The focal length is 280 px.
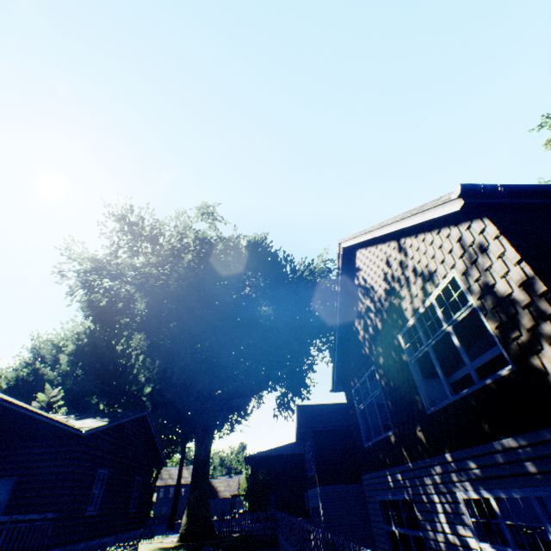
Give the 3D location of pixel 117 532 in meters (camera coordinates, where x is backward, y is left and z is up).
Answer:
(-14.18, 8.13, -13.23)

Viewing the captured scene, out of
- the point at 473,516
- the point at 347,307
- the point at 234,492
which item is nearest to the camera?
the point at 473,516

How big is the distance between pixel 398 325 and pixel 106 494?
15.6m

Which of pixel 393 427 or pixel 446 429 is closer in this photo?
pixel 446 429

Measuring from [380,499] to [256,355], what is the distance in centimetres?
1850

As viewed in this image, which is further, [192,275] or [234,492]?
[234,492]

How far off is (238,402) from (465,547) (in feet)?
91.9

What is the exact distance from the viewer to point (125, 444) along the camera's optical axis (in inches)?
596

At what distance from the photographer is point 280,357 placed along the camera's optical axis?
31.2 metres

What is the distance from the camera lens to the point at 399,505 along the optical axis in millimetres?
7863

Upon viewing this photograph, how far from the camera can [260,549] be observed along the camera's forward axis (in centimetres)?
2194

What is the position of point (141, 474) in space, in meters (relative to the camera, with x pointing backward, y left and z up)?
(-17.23, 8.37, -12.47)

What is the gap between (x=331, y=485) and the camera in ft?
60.4

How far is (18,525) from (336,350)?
12.1 meters

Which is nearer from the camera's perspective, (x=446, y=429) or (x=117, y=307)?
(x=446, y=429)

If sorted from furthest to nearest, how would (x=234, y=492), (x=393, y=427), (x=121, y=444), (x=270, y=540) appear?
(x=234, y=492) → (x=270, y=540) → (x=121, y=444) → (x=393, y=427)

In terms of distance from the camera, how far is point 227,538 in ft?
67.2

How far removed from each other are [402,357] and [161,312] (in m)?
24.2

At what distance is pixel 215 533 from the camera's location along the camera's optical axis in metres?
23.2

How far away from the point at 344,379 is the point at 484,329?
7.04 m

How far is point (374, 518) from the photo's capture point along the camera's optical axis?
957cm

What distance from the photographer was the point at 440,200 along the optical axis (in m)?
5.25

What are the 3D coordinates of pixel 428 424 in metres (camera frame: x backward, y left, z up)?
(-6.52, -3.61, -3.53)
